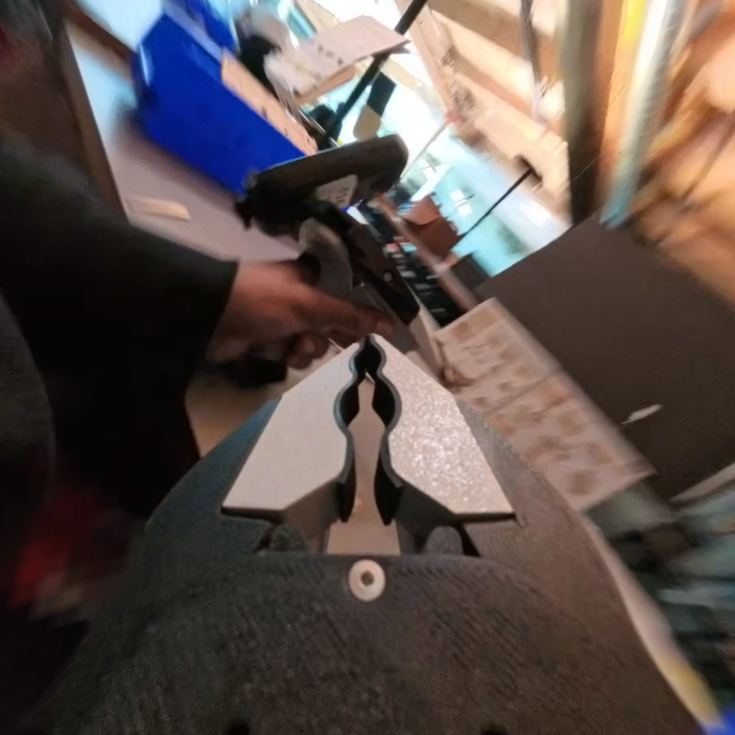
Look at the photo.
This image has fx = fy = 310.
How much distance lies between the spot at (593, 75) and the spot at (607, 201), point to point?
a) 1.85 metres
b) 3.06 metres
a
nearer the camera? the spot at (361, 441) or the spot at (593, 75)
a) the spot at (361, 441)
b) the spot at (593, 75)
a
Let me know the depth of the spot at (688, 557).
a) 1.46 metres
b) 3.37 metres
c) 2.22 metres
d) 5.11 metres
b
